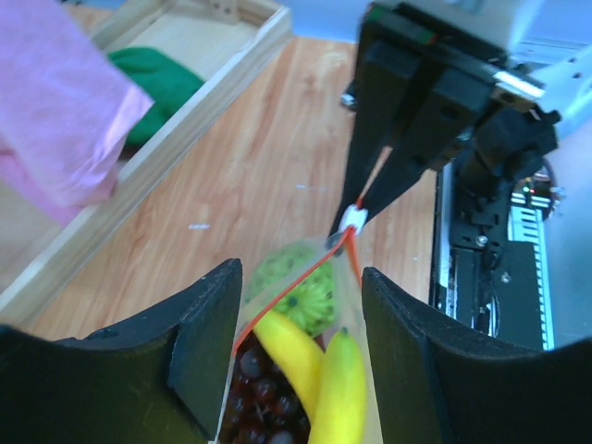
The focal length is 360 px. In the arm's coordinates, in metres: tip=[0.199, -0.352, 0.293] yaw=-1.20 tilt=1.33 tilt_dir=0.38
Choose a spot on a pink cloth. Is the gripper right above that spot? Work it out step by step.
Pink cloth: at (70, 108)
Where the gripper would land: (307, 332)
Error right in the image ≈ -0.159 m
Error up in the image ≈ 0.124 m
Image right, in the arm's axes = (cos(yaw), sin(yaw)) = (cos(-1.20), sin(-1.20)) = (0.362, -0.932)
Image up, in the arm's axes = (-sin(yaw), cos(yaw)) = (0.932, 0.362)
Move = error right × image right + error up × image up = -0.159 × (0.362, -0.932) + 0.124 × (0.932, 0.362) = (0.058, 0.193) m
Goal = tip + move = (0.199, -0.352) + (0.058, 0.193) = (0.257, -0.159) m
Length of the move = √(0.058² + 0.193²) = 0.202 m
Lined up (within 0.02 m)? 0.202 ≥ 0.02, so no
